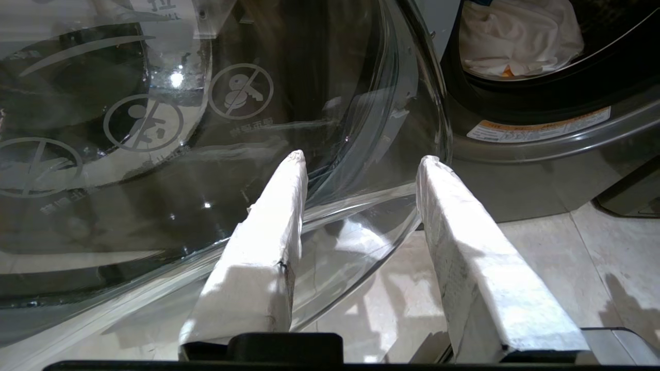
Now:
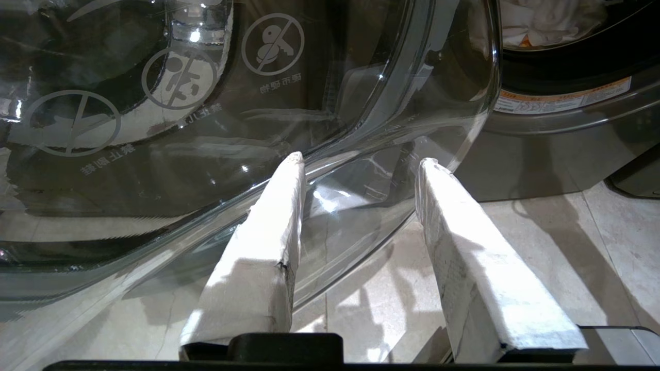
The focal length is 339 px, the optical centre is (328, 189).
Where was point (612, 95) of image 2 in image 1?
[594, 123]
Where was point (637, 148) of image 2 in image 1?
[622, 168]
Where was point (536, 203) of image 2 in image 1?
[525, 225]
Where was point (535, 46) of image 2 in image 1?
[517, 76]
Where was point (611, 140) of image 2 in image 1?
[595, 165]
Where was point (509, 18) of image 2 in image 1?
[490, 50]
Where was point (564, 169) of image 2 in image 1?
[552, 193]
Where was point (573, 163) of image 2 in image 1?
[560, 187]
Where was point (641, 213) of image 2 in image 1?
[628, 232]
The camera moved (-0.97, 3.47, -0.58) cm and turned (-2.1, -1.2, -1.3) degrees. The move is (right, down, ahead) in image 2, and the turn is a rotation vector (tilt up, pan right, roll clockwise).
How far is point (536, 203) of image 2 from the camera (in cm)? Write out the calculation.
Match in image 1: (525, 225)
Lens distortion: small
Corrected for the turn = (525, 225) rotated by (2.1, 1.2, 1.3) degrees = (533, 217)
Shift in y = 217 − 203 = 14 px
Pixels from centre = 217 − 189 = 28 px
Depth = (focal length × move down − pixels from centre × move ahead) ÷ shift = (339 × 3.47 − 28 × (-0.58)) ÷ 14 = (1176.33 − (-16.24)) ÷ 14 = 1192.57 ÷ 14 = 85.2 cm
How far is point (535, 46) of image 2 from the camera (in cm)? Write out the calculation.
Match in image 1: (517, 76)
Lens distortion: small
Corrected for the turn = (517, 76) rotated by (2.1, 1.2, 1.3) degrees = (532, 65)
Shift in y = 65 − 46 = 19 px
Pixels from centre = 65 − 189 = -124 px
Depth = (focal length × move down − pixels from centre × move ahead) ÷ shift = (339 × 3.47 − (-124) × (-0.58)) ÷ 19 = (1176.33 − 71.92) ÷ 19 = 1104.41 ÷ 19 = 58.1 cm
